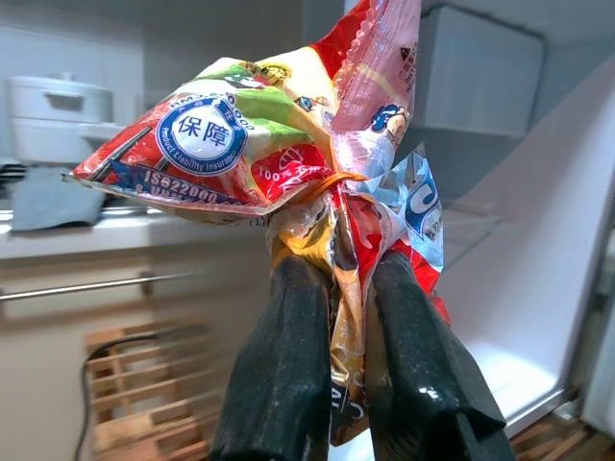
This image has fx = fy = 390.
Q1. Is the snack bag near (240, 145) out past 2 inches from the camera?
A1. yes

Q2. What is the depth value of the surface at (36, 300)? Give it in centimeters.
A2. 52 centimeters

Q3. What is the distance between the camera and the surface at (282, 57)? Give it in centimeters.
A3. 12 centimeters

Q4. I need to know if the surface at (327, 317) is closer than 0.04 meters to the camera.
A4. no

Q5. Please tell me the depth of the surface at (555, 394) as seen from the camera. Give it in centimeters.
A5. 46 centimeters

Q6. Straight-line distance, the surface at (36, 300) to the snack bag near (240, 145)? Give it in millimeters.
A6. 572 millimeters

